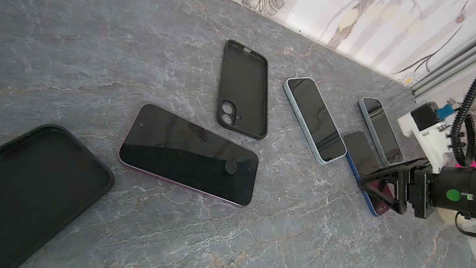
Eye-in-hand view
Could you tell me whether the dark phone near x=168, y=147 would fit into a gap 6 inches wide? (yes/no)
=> Yes.
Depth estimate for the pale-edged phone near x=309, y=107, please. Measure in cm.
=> About 37.5 centimetres.
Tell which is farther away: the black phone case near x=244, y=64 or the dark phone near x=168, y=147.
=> The black phone case.
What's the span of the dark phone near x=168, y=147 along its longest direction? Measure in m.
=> About 0.145 metres.
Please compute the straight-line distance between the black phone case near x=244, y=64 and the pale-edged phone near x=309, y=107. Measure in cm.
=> About 12.7 centimetres.
